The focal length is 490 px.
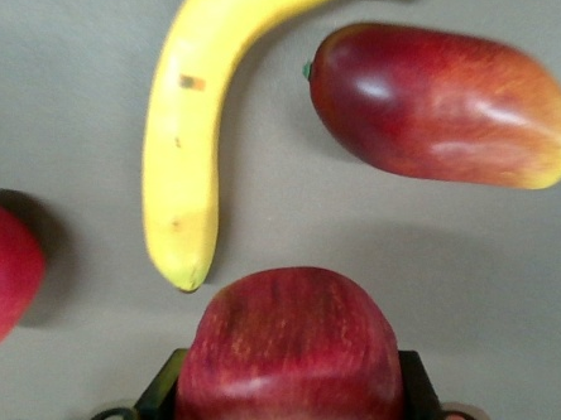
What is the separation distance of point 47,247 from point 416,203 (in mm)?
204

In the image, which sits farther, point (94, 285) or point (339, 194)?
point (94, 285)

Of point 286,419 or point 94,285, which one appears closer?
point 286,419

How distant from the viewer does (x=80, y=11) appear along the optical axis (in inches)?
9.83

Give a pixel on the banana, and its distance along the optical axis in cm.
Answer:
(215, 97), 21.8 cm

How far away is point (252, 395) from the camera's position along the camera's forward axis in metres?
0.114

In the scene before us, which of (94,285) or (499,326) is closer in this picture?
(499,326)

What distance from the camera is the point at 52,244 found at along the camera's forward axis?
283mm

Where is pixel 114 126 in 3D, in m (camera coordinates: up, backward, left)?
(0.043, -0.262, 0.086)

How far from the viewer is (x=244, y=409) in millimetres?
114

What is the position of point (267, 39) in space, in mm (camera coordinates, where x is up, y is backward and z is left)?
(84, -242, 6)

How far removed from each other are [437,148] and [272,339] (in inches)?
4.42

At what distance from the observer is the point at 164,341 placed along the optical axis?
0.290m

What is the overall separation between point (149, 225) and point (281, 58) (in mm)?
103

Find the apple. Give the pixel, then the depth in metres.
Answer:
(288, 381), 0.114 metres

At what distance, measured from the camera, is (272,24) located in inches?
8.56

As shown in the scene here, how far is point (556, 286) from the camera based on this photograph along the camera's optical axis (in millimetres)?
253

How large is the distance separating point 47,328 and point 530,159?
27.4cm

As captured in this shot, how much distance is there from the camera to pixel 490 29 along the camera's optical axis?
0.743 ft
